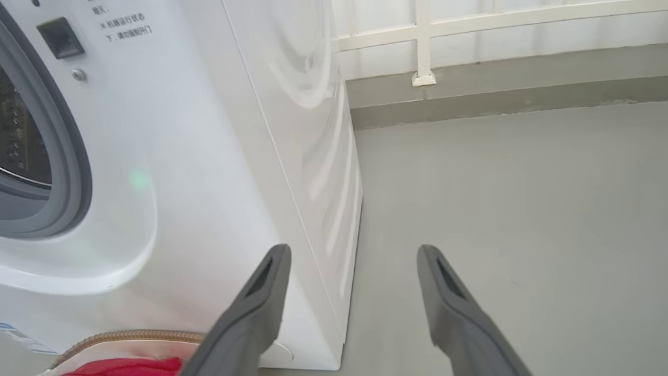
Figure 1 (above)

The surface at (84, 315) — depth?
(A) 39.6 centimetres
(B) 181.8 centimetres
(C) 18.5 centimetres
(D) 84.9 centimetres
(A) 39.6 centimetres
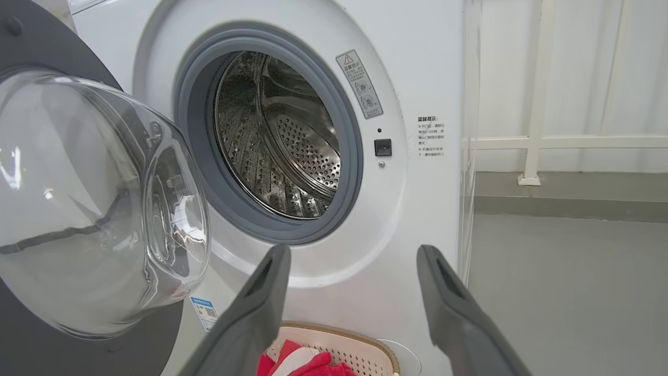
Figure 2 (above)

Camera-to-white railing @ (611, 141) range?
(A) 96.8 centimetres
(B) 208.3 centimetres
(A) 96.8 centimetres
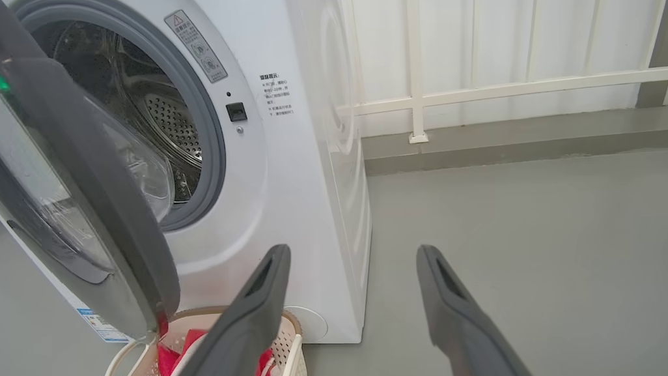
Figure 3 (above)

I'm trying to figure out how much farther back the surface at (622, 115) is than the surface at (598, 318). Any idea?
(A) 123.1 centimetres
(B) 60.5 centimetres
(B) 60.5 centimetres
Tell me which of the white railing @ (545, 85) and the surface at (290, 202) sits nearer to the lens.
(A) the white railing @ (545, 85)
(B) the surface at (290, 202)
(B) the surface at (290, 202)
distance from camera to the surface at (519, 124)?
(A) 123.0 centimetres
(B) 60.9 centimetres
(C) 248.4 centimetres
(A) 123.0 centimetres
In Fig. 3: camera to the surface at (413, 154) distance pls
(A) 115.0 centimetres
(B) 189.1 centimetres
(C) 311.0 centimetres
(A) 115.0 centimetres
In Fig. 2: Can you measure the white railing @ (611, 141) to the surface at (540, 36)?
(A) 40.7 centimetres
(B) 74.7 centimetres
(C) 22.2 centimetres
(A) 40.7 centimetres
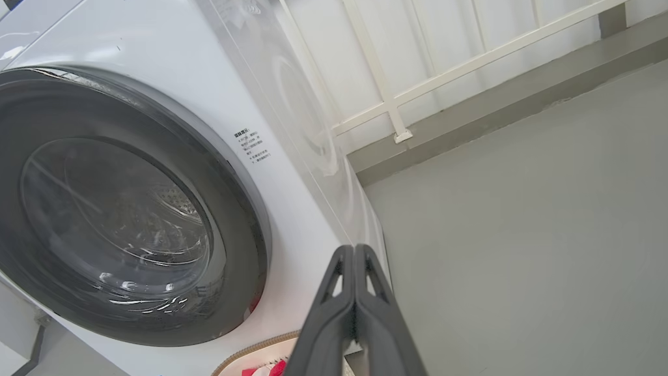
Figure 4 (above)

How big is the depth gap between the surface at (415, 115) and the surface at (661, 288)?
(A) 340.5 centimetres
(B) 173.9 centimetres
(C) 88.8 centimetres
(C) 88.8 centimetres
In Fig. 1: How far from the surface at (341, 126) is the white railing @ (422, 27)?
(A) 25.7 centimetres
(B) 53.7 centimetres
(B) 53.7 centimetres
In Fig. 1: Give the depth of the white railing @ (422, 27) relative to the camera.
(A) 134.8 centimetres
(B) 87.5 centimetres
(B) 87.5 centimetres
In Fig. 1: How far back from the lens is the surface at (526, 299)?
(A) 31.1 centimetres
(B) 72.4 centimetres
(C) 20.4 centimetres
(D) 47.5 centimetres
(D) 47.5 centimetres
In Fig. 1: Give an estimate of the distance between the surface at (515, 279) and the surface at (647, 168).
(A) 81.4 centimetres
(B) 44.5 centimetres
(B) 44.5 centimetres
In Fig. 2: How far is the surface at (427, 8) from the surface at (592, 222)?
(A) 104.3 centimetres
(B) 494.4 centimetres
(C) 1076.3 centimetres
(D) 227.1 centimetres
(A) 104.3 centimetres
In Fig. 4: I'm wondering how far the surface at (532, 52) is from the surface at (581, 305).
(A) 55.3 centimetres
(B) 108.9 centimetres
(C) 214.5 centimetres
(B) 108.9 centimetres
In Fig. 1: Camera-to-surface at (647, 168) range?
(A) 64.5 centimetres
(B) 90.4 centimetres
(A) 64.5 centimetres
